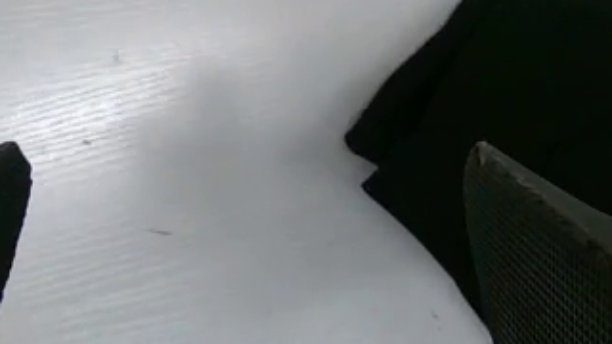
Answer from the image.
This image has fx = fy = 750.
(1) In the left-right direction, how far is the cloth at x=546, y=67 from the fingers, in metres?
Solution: right 0.146
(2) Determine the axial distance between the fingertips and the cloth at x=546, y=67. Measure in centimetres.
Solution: 16.6
